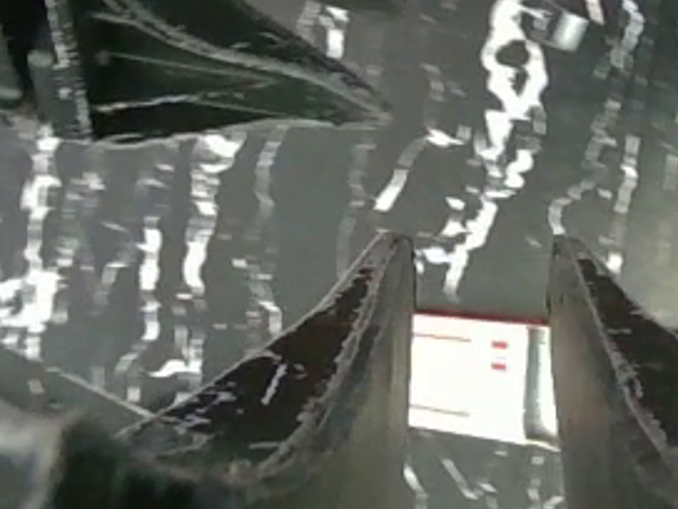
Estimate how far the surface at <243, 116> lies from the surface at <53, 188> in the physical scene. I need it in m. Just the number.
0.306

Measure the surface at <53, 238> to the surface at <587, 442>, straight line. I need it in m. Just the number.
0.482

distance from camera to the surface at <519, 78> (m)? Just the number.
0.334

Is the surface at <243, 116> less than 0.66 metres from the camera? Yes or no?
Yes.

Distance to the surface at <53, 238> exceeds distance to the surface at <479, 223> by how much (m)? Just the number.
0.197

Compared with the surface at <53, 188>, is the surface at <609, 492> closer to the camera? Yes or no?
Yes.

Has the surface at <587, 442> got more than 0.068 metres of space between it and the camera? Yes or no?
Yes.

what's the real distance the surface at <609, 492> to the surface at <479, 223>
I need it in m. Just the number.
0.271

